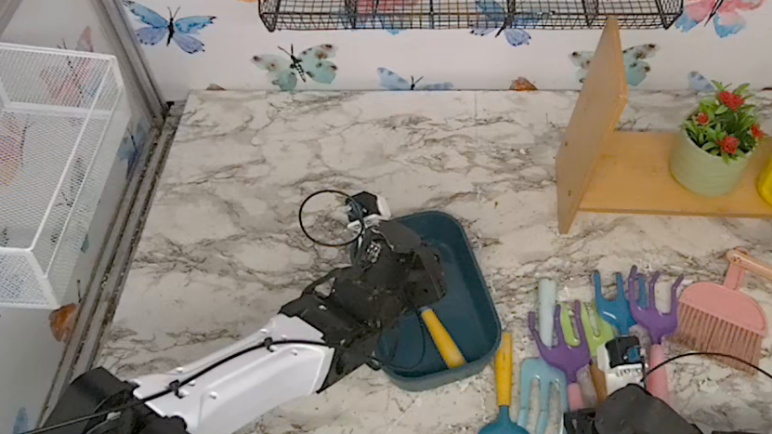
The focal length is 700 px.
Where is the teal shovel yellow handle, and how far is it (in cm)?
(452, 357), 91.1 cm
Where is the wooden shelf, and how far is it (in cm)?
(603, 169), 104.7 cm
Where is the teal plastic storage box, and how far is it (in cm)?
(469, 310), 96.6 cm
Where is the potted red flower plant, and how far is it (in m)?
(718, 139), 0.921 m
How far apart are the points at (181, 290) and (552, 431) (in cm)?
55.1
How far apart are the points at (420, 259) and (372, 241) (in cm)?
5.8
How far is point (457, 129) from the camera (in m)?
1.193
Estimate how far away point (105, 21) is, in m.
1.086
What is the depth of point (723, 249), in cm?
104.1
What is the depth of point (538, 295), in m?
0.984
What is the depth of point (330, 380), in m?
0.631
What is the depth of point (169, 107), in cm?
125.9
